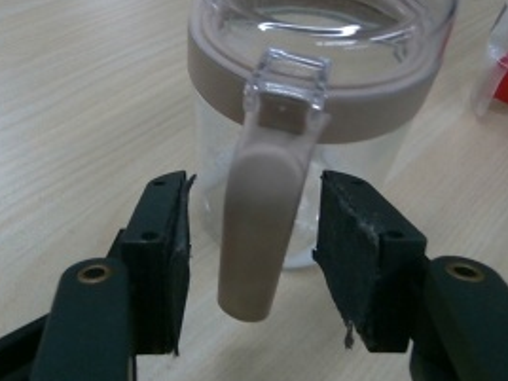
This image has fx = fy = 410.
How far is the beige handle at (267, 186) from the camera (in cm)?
8.1
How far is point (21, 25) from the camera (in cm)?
29.8
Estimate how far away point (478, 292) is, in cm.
6.4
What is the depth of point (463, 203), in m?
0.199
